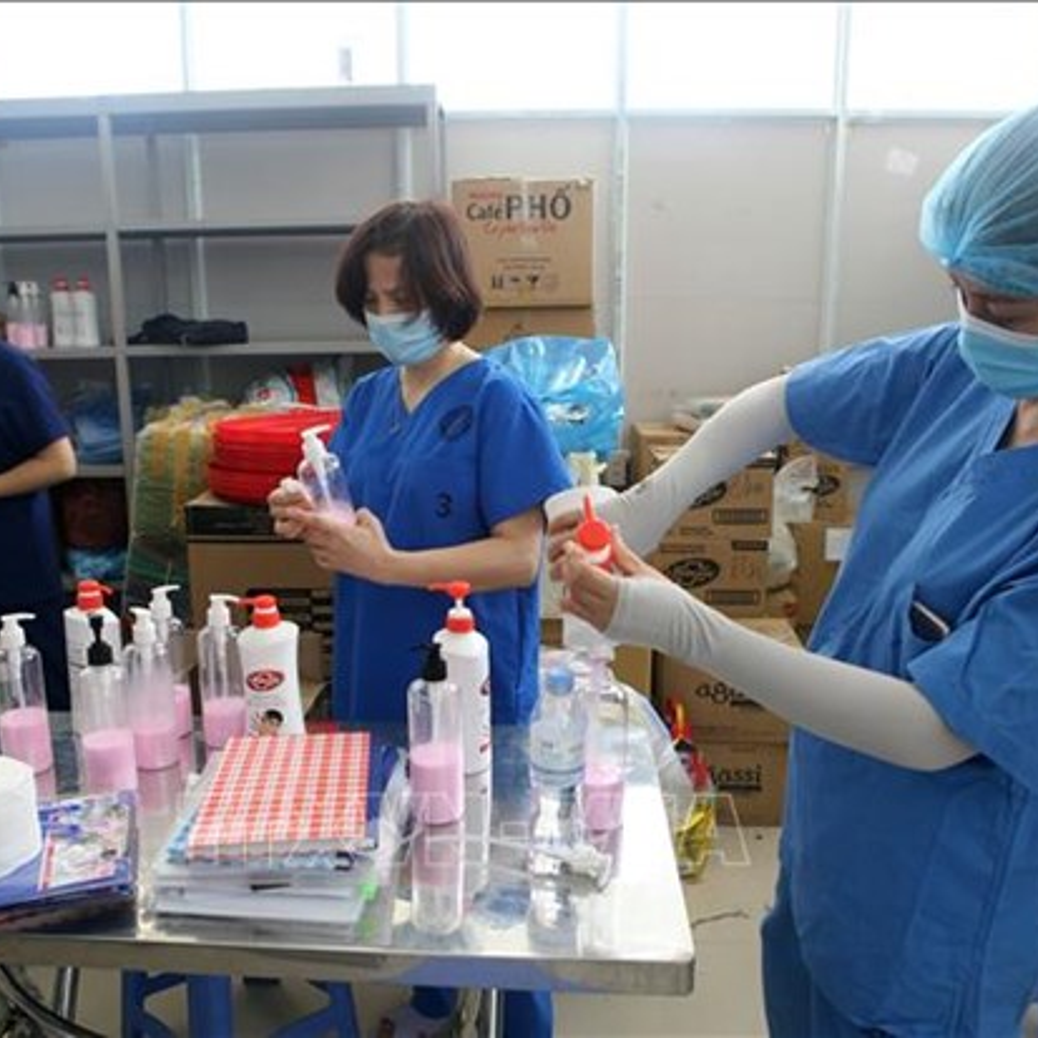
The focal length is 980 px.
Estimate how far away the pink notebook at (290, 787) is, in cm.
108.4
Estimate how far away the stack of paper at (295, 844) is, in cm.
100.3
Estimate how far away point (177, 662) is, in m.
1.413
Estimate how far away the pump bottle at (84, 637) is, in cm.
136.2
